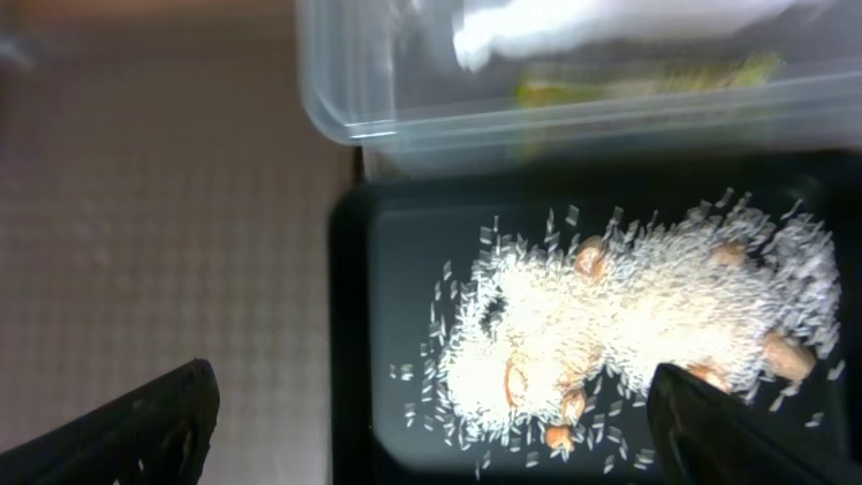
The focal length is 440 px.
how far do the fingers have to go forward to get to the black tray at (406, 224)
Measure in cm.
17.7 cm
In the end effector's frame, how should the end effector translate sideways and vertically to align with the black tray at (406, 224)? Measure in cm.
left: 1.4 cm and down: 3.2 cm
